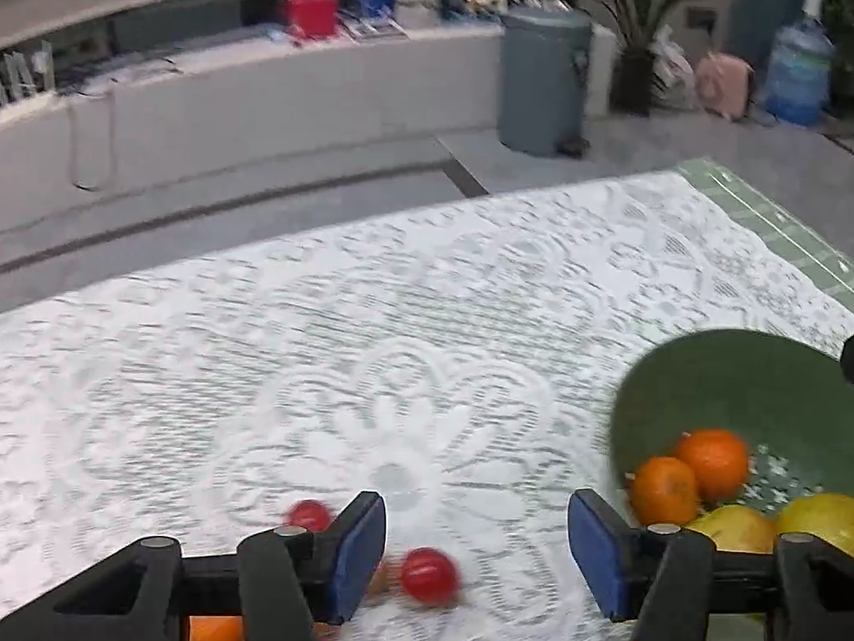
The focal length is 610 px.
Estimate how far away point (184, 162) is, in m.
1.485
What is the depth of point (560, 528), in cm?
33.8
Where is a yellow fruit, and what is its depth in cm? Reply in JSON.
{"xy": [839, 519], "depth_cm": 27.1}
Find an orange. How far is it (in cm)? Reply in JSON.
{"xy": [716, 456], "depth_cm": 32.5}
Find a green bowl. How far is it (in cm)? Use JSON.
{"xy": [816, 434], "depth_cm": 34.9}
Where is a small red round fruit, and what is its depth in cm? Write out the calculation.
Pixel: (429, 575)
Opposite edges: (399, 577), (458, 577)
Size in the image = 458 - 399 = 59 px
Real size: about 2.9 cm
Distance from the camera = focal length * real size / size in the image = 610 * 2.9 / 59 = 30.0 cm
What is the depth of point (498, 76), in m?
1.700
